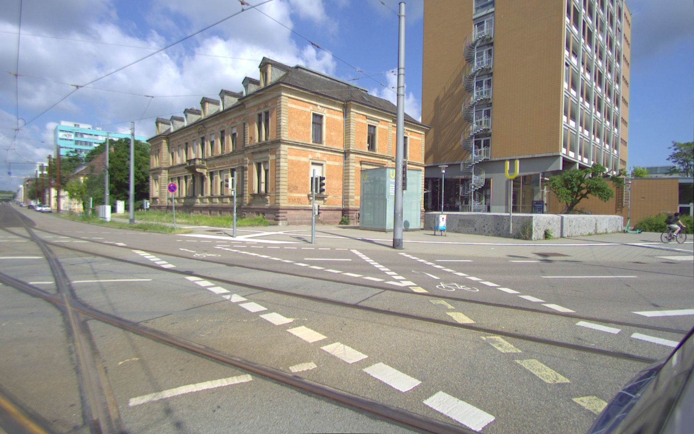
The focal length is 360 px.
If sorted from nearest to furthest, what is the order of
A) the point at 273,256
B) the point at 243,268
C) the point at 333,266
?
1. the point at 243,268
2. the point at 333,266
3. the point at 273,256

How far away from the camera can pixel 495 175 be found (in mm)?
44192

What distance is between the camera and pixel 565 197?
4181 cm

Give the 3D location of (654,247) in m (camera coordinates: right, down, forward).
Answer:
(15.05, 1.59, 17.30)

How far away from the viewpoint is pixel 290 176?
28962mm

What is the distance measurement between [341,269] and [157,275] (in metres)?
4.08

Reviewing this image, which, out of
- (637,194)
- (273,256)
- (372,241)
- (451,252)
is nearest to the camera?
(273,256)

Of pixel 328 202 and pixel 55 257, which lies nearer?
pixel 55 257

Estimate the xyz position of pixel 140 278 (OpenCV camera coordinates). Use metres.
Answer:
(-3.97, 1.24, 7.07)

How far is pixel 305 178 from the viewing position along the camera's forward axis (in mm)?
30057

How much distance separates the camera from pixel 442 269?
9.67m

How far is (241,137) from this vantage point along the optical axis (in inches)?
1366

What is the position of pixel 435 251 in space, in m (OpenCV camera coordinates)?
(3.80, 1.53, 14.61)

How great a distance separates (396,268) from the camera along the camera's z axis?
9.51 m

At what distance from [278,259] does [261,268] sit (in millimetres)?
1837

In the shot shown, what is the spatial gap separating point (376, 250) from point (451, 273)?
5.79 m

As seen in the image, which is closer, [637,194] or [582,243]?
[582,243]

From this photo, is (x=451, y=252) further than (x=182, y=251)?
Yes

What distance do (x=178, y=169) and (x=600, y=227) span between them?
4609 centimetres

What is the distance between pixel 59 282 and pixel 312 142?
24.8m

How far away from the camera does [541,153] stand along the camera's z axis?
40.1 metres

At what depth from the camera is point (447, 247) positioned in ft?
52.0

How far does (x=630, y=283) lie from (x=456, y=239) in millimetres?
10620
